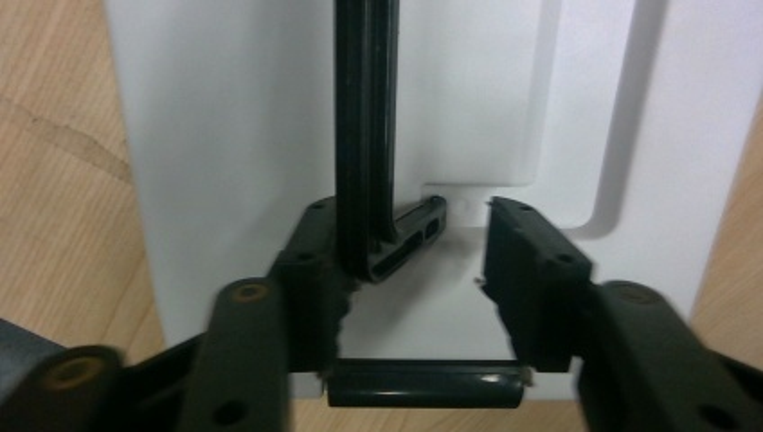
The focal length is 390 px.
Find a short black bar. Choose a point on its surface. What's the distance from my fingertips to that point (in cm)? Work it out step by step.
Where the fingertips would meet: at (414, 242), depth: about 11.4 cm
Short black bar: at (423, 386), depth: about 13.1 cm
Forward = object depth - fingertip depth = 13.1 - 11.4 = 1.7 cm
Right of the fingertips: about 0.5 cm
Down from the fingertips: about 5.0 cm
Straight-line distance = sqrt(forward^2 + right^2 + down^2) = sqrt(1.7^2 + 0.5^2 + 5.0^2) = 5.3 cm
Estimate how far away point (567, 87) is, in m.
0.108
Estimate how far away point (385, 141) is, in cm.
6.2
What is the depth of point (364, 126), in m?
0.064
